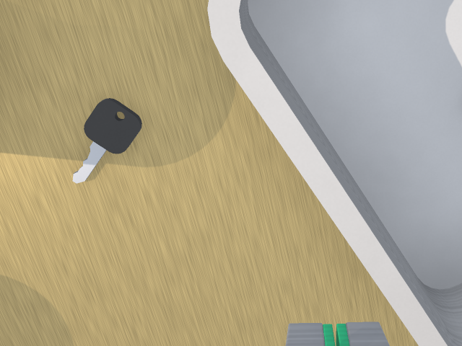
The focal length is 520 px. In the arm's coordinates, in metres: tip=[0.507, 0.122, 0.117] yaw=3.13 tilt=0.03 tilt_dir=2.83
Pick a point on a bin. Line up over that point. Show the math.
Bin: pixel (437, 158)
Going straight down, the gripper lands at: (298, 160)
Gap right in the picture ≈ 0.061 m
Gap up in the picture ≈ 0.001 m
Picture right, in the arm's axes = (cos(yaw), sin(yaw)) = (cos(3.13), sin(3.13)) = (-1.000, 0.012)
Picture up, in the arm's axes = (-sin(yaw), cos(yaw)) = (-0.012, -1.000)
Move = gap right × picture right + gap up × picture up = 0.061 × (-1.000, 0.012) + 0.001 × (-0.012, -1.000) = (-0.061, 0.000) m
New position = tip + move = (0.507, 0.122) + (-0.061, 0.000) = (0.446, 0.122) m
Length of the move = √((-0.061)² + 0.000²) = 0.061 m
Lined up before the move (within 0.02 m)? 0.061 ≥ 0.02, so no
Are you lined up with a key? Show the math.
Key: pixel (107, 133)
Going straight down, the gripper lands at: (298, 160)
Gap right in the picture ≈ -0.080 m
Gap up in the picture ≈ 0.015 m
Picture right, in the arm's axes = (cos(yaw), sin(yaw)) = (cos(3.13), sin(3.13)) = (-1.000, 0.012)
Picture up, in the arm's axes = (-sin(yaw), cos(yaw)) = (-0.012, -1.000)
Move = gap right × picture right + gap up × picture up = -0.080 × (-1.000, 0.012) + 0.015 × (-0.012, -1.000) = (0.080, -0.016) m
New position = tip + move = (0.507, 0.122) + (0.080, -0.016) = (0.587, 0.106) m
Length of the move = √(0.080² + (-0.016)²) = 0.082 m
Lined up (within 0.02 m)? 0.082 ≥ 0.02, so no
